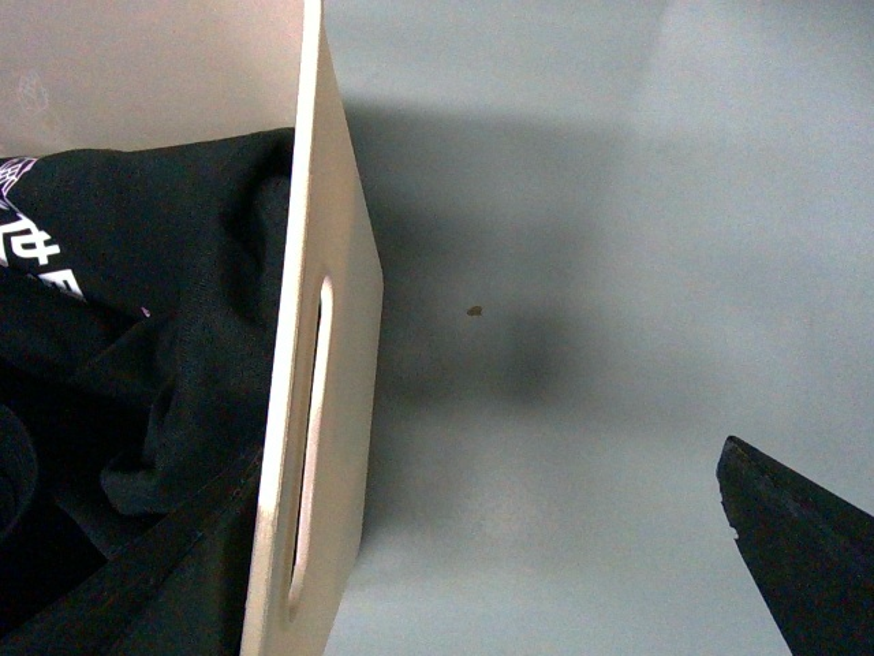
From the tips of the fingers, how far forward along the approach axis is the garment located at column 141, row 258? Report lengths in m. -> about 0.148 metres
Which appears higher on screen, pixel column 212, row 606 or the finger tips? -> the finger tips
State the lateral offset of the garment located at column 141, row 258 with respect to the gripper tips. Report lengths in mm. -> left 140 millimetres
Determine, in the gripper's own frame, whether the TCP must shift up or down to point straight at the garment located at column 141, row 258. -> down
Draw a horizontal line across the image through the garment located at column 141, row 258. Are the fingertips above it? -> no
